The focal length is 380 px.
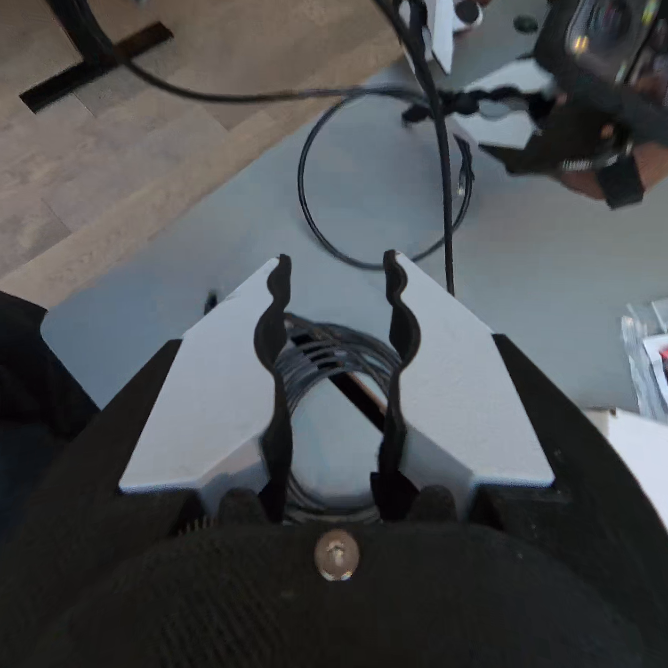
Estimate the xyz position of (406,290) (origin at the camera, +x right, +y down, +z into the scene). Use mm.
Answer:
(22, -14, 109)

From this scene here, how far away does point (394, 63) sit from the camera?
0.444 m

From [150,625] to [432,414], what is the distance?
0.052 m

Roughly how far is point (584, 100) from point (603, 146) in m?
0.038

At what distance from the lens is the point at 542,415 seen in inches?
2.95

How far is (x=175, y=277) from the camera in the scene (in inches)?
14.65

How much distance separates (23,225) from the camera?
45.10 inches

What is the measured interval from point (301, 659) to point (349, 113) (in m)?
0.485

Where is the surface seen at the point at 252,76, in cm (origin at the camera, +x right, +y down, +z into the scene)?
(-30.3, -96.6, 131.5)

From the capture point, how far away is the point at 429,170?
0.414 m

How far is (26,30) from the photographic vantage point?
129.9 centimetres

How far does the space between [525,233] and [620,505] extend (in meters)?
0.406

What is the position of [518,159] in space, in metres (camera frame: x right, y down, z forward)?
(0.131, -0.125, 0.251)

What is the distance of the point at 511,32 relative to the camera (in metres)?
0.468

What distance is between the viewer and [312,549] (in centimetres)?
5.5

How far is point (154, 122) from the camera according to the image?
4.103 feet

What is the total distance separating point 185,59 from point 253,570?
1.734 meters

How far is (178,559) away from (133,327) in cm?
34.9
